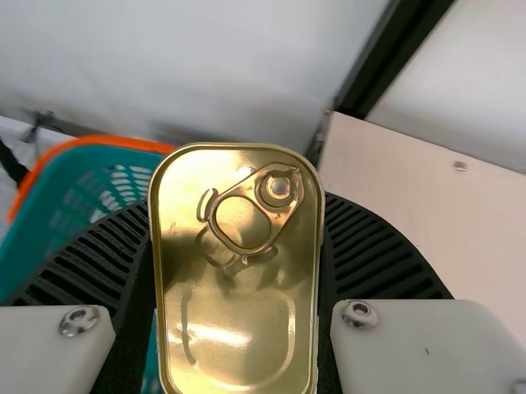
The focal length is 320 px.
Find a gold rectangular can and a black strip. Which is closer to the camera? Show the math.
Gold rectangular can: at (236, 208), depth ≈ 10.4 cm
Black strip: at (406, 22), depth ≈ 28.3 cm
Compare the depths: 10.4 < 28.3
Closer: gold rectangular can
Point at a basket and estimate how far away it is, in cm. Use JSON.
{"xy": [90, 176], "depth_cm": 41.9}
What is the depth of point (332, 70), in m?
0.40
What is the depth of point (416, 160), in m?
0.39
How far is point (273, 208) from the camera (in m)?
0.10
